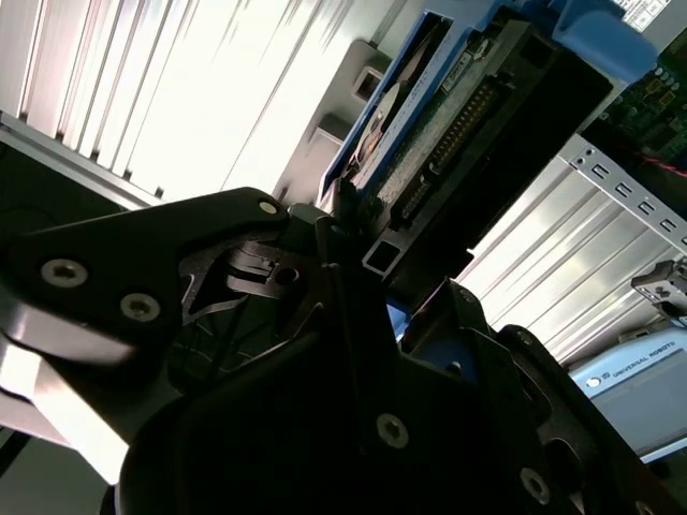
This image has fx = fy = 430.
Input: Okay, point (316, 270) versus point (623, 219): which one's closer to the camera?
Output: point (316, 270)
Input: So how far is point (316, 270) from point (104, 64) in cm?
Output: 43 centimetres
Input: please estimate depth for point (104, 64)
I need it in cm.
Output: 42 centimetres
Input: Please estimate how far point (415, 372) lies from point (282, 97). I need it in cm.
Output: 39 centimetres
